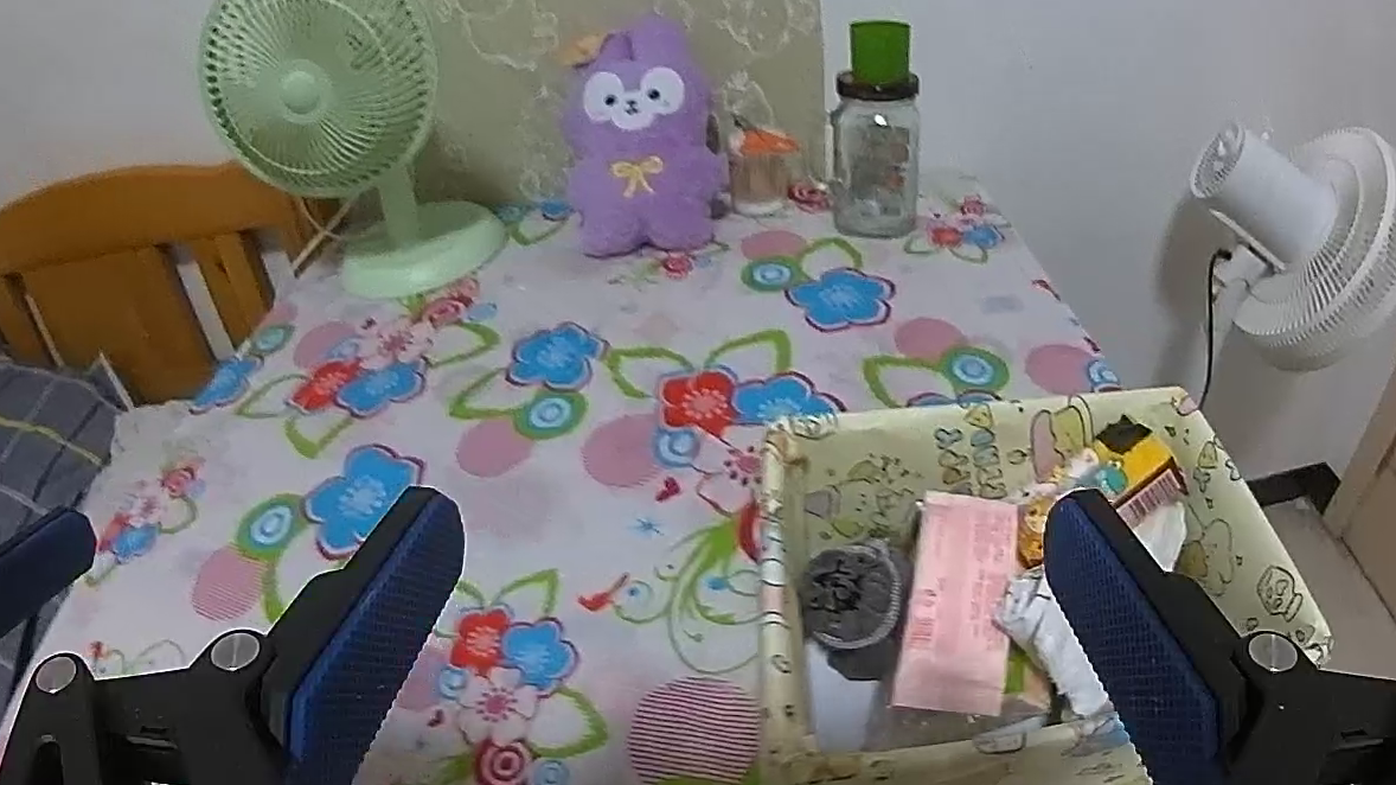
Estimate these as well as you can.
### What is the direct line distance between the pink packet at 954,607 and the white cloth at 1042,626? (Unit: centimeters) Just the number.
3

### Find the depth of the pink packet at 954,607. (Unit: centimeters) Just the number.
24

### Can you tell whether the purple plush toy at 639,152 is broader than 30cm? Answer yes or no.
No

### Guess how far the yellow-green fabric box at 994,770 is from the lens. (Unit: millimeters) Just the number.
170

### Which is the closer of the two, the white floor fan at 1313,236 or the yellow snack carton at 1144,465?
yellow snack carton

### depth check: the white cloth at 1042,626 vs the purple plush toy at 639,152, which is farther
purple plush toy

